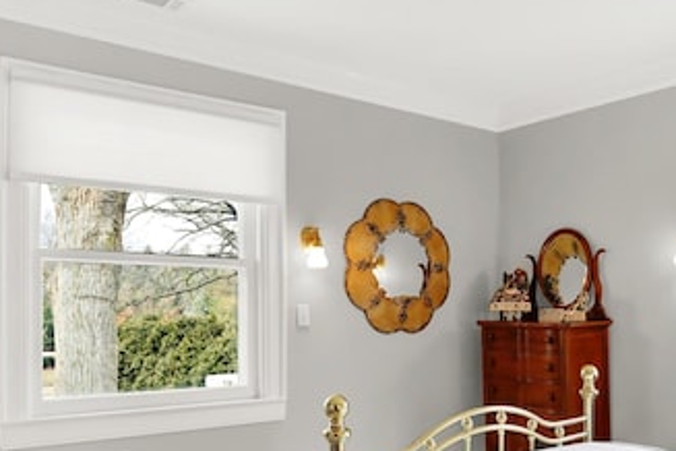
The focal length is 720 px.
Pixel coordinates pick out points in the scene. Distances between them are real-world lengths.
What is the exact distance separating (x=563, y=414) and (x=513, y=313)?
774mm

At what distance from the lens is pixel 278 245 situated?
4.15 metres

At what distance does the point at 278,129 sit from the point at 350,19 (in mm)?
799

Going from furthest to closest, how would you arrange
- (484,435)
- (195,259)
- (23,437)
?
(484,435) > (195,259) > (23,437)

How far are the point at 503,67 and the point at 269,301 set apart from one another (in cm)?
196

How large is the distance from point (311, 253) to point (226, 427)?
1077mm

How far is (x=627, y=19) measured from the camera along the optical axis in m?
3.57

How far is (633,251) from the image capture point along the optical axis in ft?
13.8

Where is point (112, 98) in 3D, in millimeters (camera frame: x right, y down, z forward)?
(-1082, -608, 3705)

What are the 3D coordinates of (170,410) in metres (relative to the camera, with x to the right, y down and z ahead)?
(-0.84, 0.95, 3.72)

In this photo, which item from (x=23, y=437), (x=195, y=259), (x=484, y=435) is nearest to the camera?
(x=23, y=437)

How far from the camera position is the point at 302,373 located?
13.7 ft

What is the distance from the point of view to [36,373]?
135 inches

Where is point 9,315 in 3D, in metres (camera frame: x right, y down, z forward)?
(-1.45, 0.41, 3.36)

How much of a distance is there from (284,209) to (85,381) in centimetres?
138

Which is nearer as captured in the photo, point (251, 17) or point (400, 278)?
point (251, 17)

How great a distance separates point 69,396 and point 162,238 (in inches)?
35.7

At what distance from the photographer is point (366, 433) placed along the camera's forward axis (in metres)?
4.36

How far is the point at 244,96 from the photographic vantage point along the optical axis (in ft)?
13.5

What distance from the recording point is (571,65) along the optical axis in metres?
4.27

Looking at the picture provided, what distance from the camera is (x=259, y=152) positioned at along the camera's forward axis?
13.5 feet

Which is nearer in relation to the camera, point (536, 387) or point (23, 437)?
point (23, 437)
